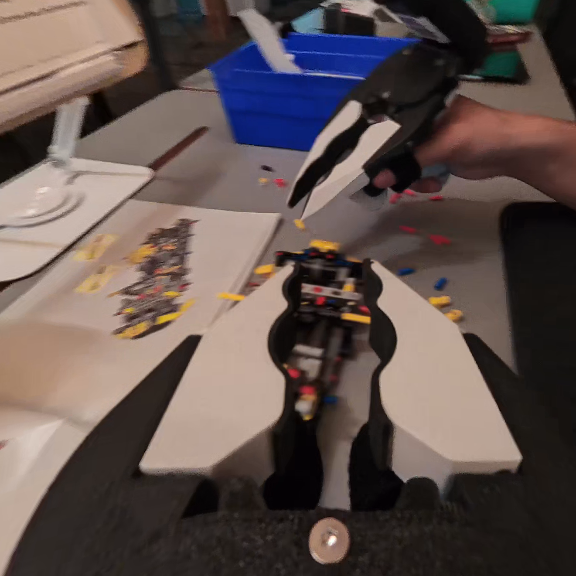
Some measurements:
[INFO] pixel 173,41 depth (from camera) (cm): 400
[INFO] dist pixel 41,318 to pixel 462,390 (cm): 36
[INFO] deeper of pixel 90,413 and pixel 41,318: pixel 41,318
[INFO] pixel 377,495 camera distance (cm): 20
[INFO] lens-to-pixel 186,379 distance (cm): 8
[INFO] nearer of pixel 462,390 and pixel 163,211: pixel 462,390
[INFO] pixel 173,41 → pixel 163,211 length (cm): 447
